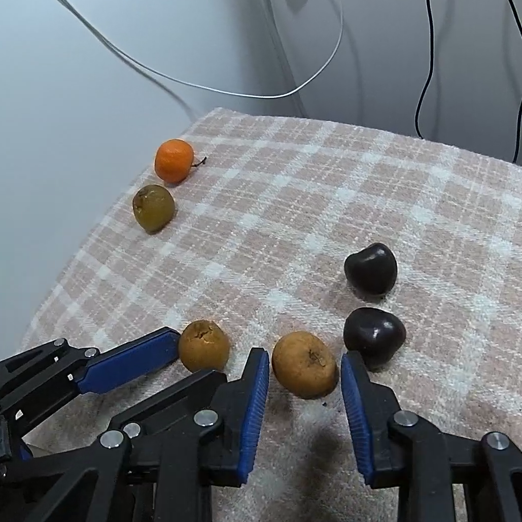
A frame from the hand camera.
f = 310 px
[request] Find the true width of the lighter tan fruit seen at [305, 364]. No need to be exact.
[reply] 31 millimetres.
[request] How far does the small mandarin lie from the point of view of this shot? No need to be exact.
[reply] 228 millimetres.
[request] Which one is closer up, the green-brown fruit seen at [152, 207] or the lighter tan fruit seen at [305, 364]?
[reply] The lighter tan fruit.
